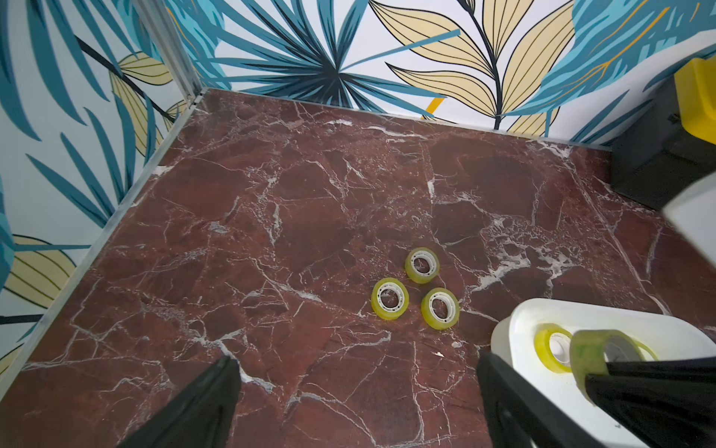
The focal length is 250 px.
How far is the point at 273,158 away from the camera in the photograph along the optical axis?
1.455 ft

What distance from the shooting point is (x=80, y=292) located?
0.32 meters

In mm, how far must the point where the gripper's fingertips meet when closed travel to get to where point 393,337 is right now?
244

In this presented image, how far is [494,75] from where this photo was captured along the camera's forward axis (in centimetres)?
46.5

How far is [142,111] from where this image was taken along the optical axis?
17.84 inches

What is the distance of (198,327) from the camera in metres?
0.31

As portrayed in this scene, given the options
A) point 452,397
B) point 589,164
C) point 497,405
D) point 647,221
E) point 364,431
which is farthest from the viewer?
point 589,164

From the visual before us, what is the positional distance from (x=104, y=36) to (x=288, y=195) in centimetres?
34.6

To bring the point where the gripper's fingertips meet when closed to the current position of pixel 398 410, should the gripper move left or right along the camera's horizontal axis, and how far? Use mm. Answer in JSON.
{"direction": "right", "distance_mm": 47}

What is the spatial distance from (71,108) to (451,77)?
23.58 inches

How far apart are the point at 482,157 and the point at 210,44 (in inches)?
21.97

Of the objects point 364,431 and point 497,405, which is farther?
point 364,431

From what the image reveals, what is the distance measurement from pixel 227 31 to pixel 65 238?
40.2 centimetres

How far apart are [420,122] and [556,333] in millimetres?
401

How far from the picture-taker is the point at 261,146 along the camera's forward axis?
454mm

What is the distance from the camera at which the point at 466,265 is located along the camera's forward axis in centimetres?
37.4

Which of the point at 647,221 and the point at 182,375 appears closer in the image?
the point at 182,375

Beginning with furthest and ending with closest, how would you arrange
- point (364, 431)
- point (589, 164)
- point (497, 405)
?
point (589, 164), point (364, 431), point (497, 405)

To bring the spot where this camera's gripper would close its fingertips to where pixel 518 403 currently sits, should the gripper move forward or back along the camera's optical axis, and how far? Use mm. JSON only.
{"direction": "back", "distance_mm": 23}

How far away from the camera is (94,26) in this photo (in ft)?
1.18

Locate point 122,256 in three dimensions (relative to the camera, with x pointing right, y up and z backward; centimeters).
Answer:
(-32.1, -4.3, -34.3)

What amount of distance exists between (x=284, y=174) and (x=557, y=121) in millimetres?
565

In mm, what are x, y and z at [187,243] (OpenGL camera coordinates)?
(-243, -28, -358)

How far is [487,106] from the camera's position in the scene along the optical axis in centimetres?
51.3

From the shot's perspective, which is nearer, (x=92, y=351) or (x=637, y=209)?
(x=92, y=351)

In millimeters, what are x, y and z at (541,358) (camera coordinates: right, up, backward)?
(231, -160, -314)

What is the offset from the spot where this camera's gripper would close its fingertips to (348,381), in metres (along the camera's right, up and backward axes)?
(-0.010, -0.123, -0.198)
